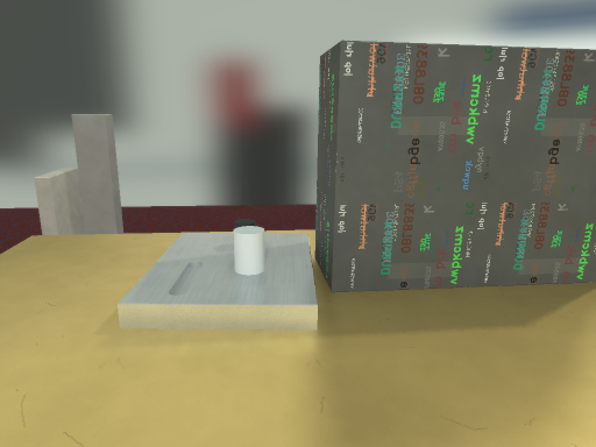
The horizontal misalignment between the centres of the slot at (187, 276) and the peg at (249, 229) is 48 mm.
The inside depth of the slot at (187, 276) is 4 mm.
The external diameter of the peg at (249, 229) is 24 mm.
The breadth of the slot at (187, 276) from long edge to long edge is 13 mm.
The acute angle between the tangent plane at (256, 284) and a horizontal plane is 0°.
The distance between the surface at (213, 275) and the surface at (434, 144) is 193 mm.
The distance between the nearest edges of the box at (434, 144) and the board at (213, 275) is 6 mm.
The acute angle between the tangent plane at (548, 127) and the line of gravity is 0°.
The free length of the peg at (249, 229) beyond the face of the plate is 32 mm.
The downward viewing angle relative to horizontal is 15°.
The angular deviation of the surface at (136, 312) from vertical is 0°.
